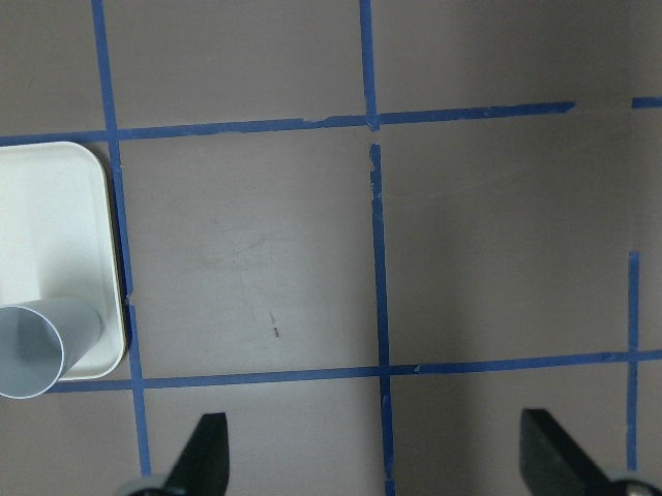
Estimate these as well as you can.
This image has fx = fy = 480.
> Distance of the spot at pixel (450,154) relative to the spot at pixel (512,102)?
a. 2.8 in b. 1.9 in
a
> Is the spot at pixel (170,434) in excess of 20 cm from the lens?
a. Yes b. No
a
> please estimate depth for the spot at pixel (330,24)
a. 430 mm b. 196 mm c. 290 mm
a
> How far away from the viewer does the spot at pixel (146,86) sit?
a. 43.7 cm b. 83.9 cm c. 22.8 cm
a
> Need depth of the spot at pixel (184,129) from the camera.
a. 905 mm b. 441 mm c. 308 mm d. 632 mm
b
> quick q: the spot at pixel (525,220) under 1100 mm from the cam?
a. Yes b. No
a
